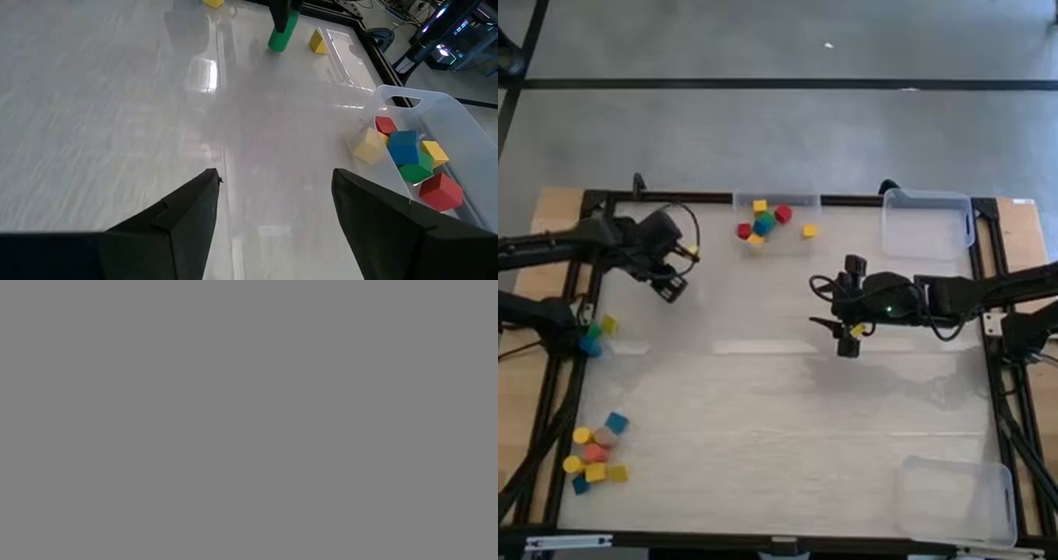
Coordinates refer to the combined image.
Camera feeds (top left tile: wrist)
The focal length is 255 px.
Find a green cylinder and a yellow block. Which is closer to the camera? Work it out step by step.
Green cylinder: pixel (282, 35), depth ≈ 40.3 cm
Yellow block: pixel (317, 40), depth ≈ 45.8 cm
Comparison: 40.3 < 45.8
Answer: green cylinder
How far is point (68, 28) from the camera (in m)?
0.329
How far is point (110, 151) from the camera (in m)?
0.250
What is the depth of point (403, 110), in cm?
35.2
